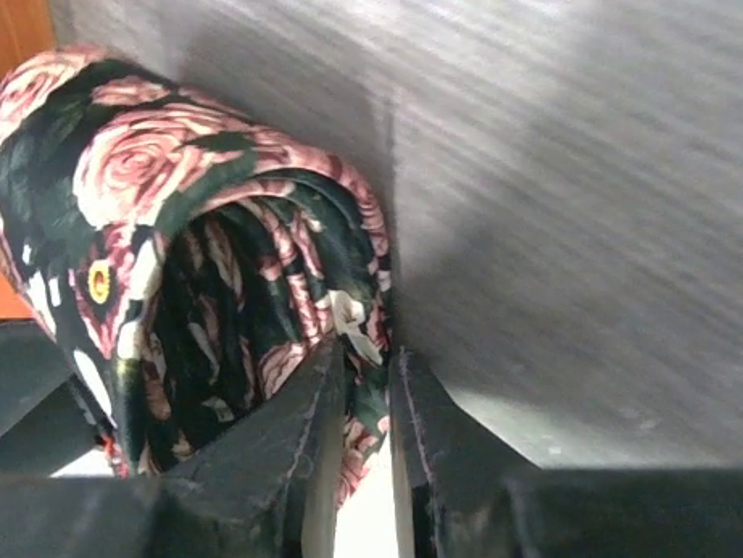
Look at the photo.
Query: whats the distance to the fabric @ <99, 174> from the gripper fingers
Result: Approximately 0.066 metres
